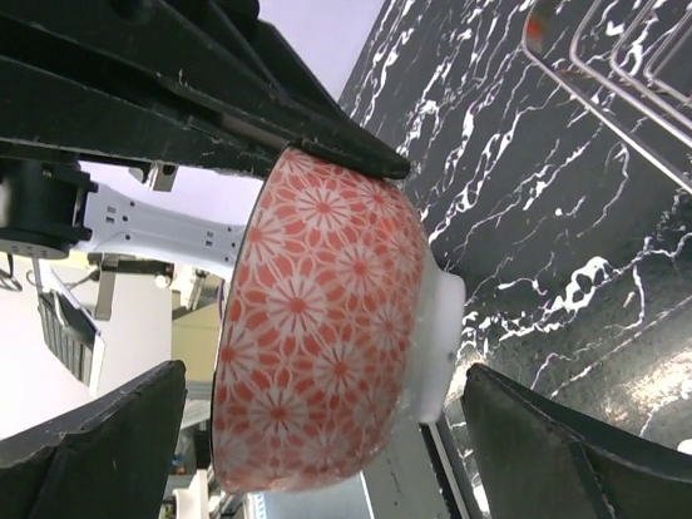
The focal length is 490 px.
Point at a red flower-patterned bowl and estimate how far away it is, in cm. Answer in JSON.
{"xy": [344, 316], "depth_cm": 11.6}
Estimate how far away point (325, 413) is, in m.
0.12
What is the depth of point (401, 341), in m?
0.12
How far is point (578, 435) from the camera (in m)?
0.09
